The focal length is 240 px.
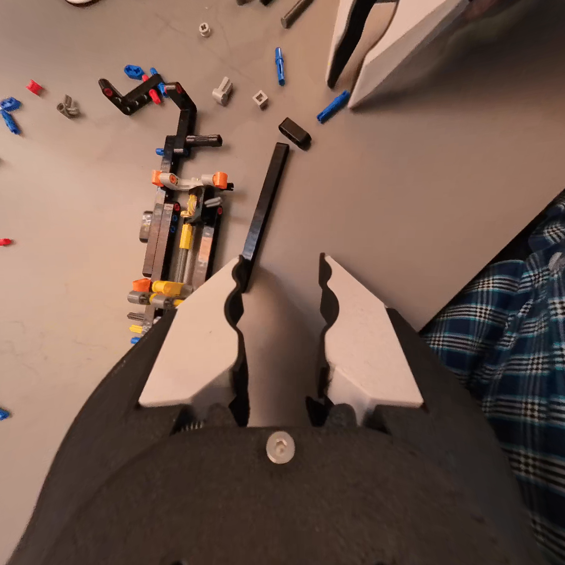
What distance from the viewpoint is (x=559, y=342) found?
9.5 centimetres

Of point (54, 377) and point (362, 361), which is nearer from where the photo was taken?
point (362, 361)

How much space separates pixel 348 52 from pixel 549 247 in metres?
0.16

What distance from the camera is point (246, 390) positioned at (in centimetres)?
15.5

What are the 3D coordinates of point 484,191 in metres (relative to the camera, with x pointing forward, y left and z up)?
(0.142, -0.121, 0.054)

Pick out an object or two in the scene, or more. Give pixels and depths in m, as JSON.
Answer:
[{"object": "partly built model", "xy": [183, 232], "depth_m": 0.162}, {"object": "long black beam", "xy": [266, 208], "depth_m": 0.156}, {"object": "table", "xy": [397, 198], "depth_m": 0.150}]

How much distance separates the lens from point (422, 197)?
0.484 ft

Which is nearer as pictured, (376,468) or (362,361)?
(376,468)

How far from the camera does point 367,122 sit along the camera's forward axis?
0.511ft

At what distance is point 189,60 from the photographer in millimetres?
179

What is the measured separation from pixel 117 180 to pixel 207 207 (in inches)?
3.58

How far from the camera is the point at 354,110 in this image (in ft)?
0.52

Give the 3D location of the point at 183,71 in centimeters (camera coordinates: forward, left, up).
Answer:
(17.9, 7.5, 16.0)

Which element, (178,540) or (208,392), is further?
(208,392)

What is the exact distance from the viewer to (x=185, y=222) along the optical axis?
0.524 feet

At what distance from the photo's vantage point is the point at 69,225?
18.6cm

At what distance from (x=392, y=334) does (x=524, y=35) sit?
8.25 inches

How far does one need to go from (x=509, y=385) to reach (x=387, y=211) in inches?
4.25
